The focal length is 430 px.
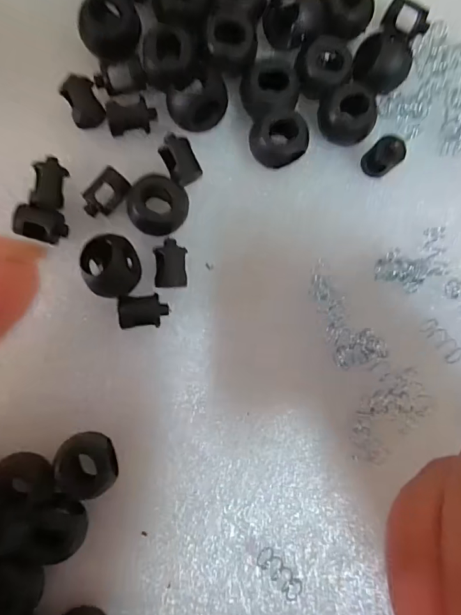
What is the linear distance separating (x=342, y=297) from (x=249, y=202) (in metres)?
0.042

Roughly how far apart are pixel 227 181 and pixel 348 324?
0.059 m

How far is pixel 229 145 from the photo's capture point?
13.7 centimetres

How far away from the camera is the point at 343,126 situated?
0.442 ft

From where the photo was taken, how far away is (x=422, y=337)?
0.139 meters

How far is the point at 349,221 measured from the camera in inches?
5.45

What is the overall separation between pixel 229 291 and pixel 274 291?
14 mm

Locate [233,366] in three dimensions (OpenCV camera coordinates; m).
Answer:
(0.001, 0.019, 0.138)

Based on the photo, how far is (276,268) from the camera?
0.450ft

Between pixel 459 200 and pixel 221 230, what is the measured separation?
0.081 m

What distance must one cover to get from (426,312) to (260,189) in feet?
0.219

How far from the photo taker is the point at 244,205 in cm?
13.7

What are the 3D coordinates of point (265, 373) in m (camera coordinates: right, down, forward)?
(0.011, 0.021, 0.138)

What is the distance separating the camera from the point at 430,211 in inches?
5.66

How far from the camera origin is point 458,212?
5.73 inches

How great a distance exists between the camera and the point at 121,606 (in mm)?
129

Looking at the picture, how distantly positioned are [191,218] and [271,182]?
2.8cm

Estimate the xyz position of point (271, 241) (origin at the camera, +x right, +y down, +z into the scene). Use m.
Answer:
(0.013, -0.021, 0.137)
